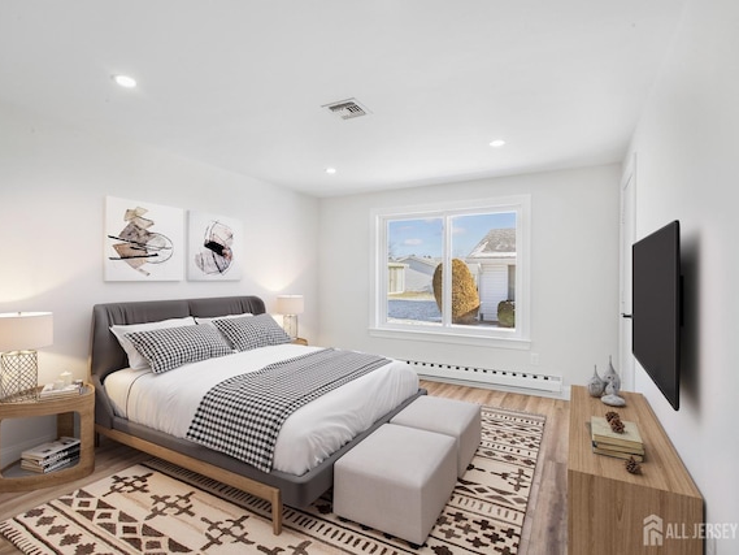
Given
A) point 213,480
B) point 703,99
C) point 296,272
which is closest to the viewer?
point 703,99

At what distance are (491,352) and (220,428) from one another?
3162 millimetres

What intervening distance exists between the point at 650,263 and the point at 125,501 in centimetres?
307

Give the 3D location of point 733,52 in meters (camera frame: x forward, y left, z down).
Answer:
(1.12, -1.05, -0.65)

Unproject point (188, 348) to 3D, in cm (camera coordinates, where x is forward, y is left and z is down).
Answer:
(299, 141, 56)

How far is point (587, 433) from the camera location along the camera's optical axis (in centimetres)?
184

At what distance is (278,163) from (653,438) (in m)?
3.58

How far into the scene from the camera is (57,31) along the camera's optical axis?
1802 mm

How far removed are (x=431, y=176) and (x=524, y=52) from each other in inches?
92.3

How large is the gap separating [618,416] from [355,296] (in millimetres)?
3661

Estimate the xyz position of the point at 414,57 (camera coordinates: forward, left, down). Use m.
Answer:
(2.02, -0.24, -1.15)

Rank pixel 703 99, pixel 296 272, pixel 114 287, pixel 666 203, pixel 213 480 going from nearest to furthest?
pixel 703 99 < pixel 666 203 < pixel 213 480 < pixel 114 287 < pixel 296 272

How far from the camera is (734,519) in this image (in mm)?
1074

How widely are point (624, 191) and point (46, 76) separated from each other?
443 centimetres

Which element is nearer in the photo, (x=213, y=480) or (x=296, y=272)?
(x=213, y=480)

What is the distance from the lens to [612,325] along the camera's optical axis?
3.85m

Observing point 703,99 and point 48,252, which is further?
point 48,252

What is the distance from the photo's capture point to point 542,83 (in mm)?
2280

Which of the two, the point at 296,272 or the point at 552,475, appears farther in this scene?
the point at 296,272

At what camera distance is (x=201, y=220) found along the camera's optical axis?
384 cm

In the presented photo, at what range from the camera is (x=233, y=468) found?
2.11 meters

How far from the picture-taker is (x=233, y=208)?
4.21 metres

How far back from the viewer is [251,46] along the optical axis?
192 cm
